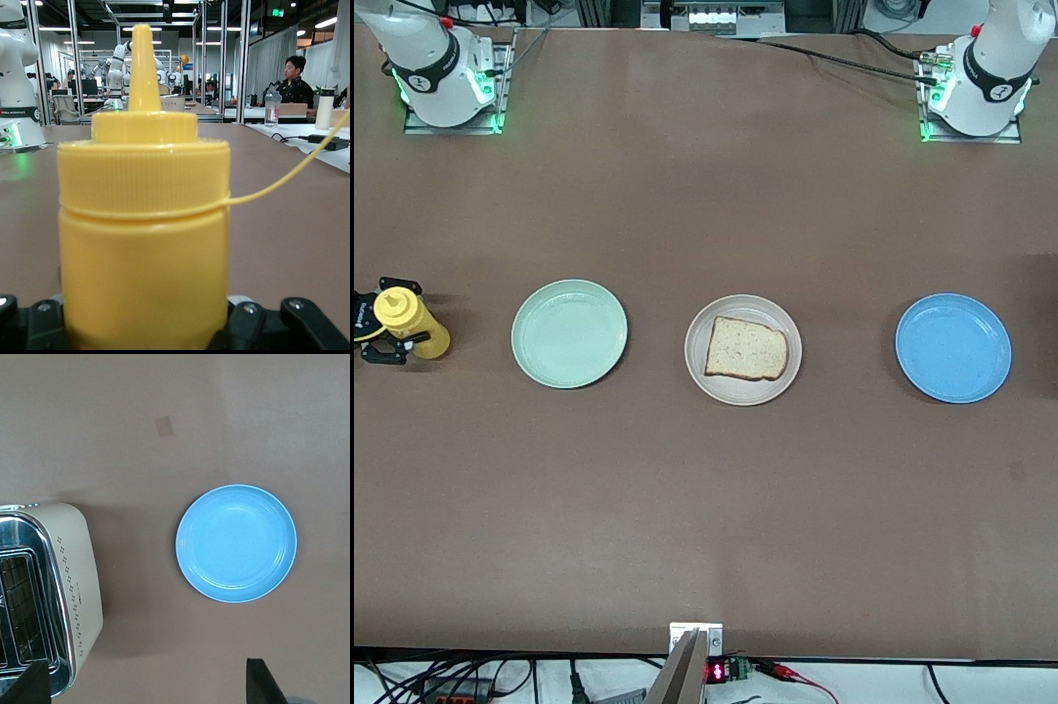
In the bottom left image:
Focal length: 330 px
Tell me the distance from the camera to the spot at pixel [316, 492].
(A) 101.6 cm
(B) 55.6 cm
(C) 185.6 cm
(B) 55.6 cm
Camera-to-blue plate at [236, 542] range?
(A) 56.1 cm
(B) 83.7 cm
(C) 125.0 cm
(A) 56.1 cm
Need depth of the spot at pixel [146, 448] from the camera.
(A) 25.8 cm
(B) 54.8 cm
(B) 54.8 cm
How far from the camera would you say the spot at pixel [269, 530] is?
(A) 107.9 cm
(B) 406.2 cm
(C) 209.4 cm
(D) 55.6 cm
(D) 55.6 cm
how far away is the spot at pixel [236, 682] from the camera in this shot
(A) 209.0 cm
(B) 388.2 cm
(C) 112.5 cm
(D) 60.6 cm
(D) 60.6 cm
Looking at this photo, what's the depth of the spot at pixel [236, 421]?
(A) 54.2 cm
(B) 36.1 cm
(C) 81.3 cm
(A) 54.2 cm
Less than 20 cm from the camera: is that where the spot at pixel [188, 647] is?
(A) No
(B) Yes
(A) No
